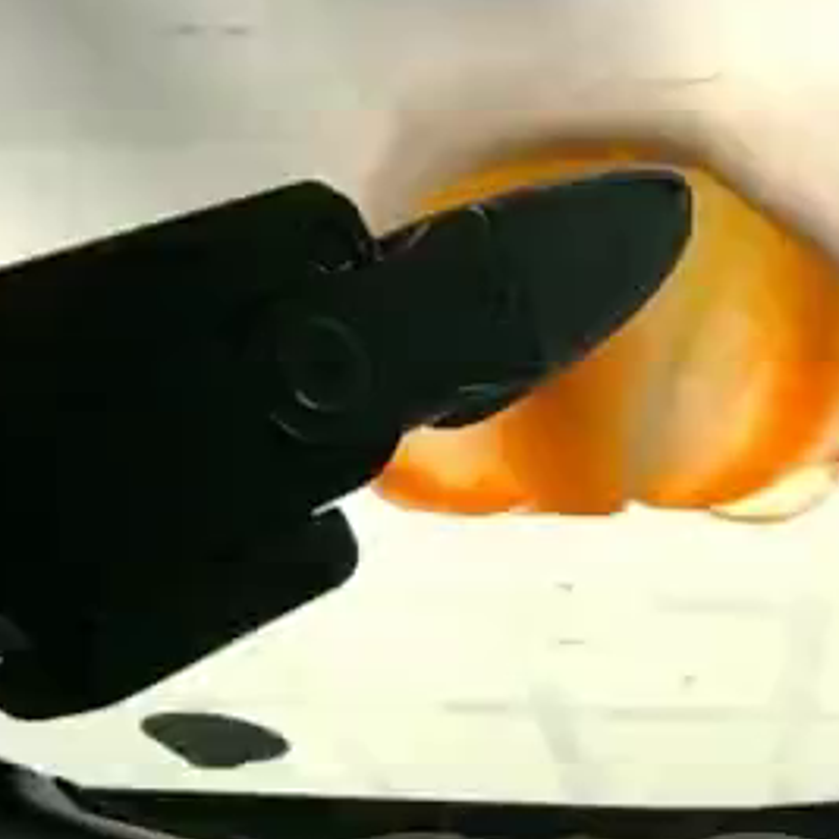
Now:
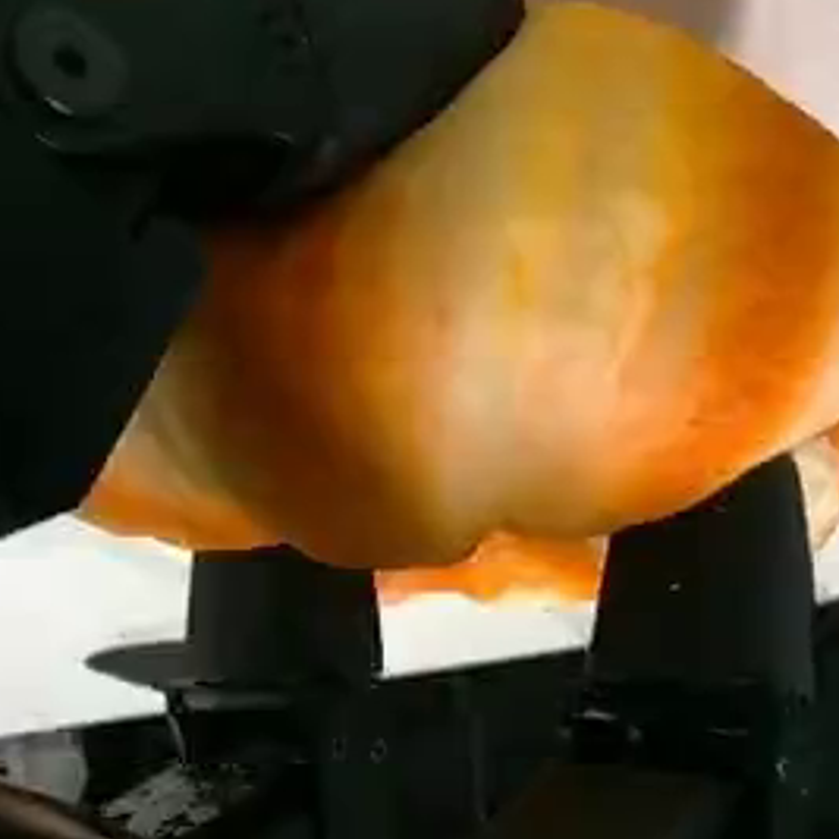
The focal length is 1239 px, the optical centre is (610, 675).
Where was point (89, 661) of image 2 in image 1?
[134, 721]
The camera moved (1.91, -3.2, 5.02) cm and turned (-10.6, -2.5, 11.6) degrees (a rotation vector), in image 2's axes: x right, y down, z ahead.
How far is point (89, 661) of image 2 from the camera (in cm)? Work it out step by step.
In image 1: (134, 721)
Lens distortion: small
Corrected for the turn = (134, 721) rotated by (10.6, 2.5, -11.6) degrees = (189, 582)
Shift in x = 189 - 89 = 100 px
Pixels from centre = 189 - 610 = -421 px
Depth = (focal length * move right - pixels from centre * move ahead) / shift = (1239 * 1.91 - (-421) * 5.02) / 100 = (2366.49 - (-2113.42)) / 100 = 4479.91 / 100 = 44.8 cm
